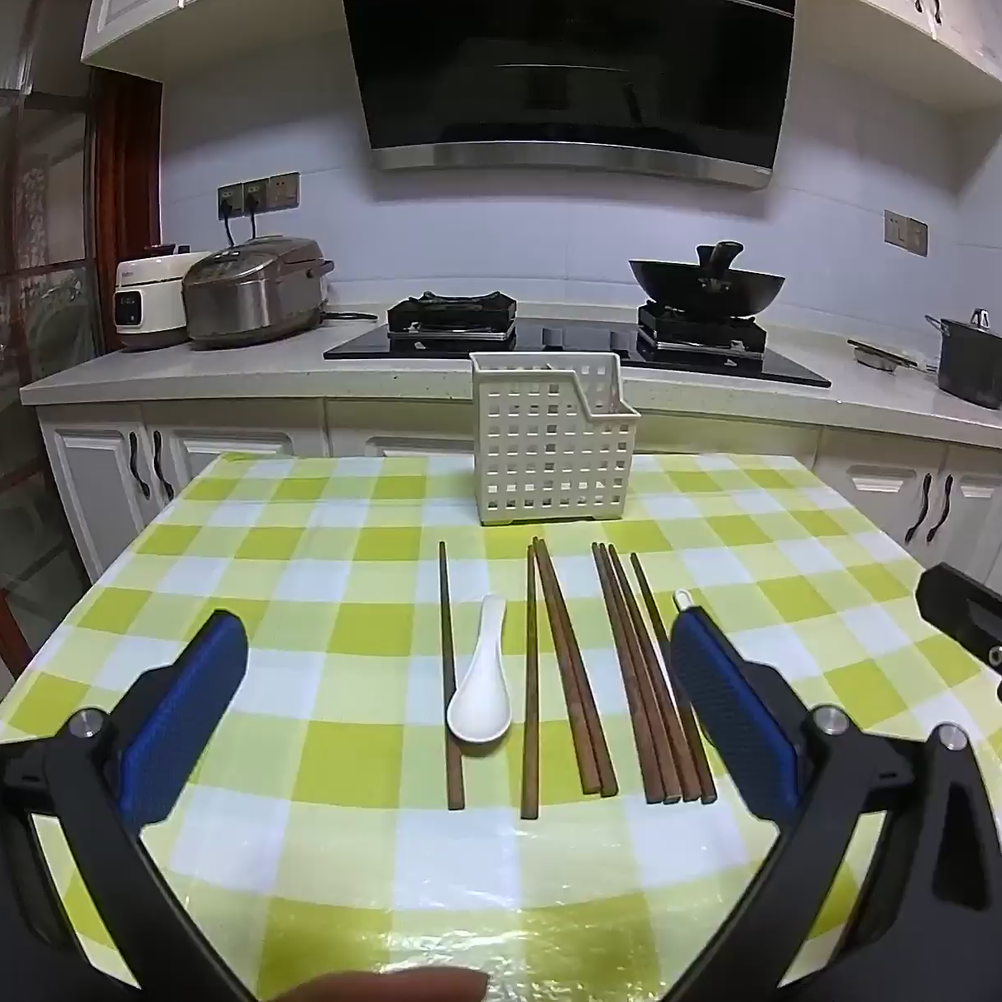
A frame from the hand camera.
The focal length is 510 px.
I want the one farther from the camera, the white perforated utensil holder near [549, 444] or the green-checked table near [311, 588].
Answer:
The white perforated utensil holder.
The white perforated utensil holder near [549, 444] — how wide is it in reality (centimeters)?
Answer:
Approx. 15.0 centimeters.
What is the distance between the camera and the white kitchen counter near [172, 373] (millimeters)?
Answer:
Approx. 751 millimeters.
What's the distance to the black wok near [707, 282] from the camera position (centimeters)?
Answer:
Approx. 71.5 centimeters.
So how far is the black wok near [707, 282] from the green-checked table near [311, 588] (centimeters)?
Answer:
Approx. 73.1 centimeters.
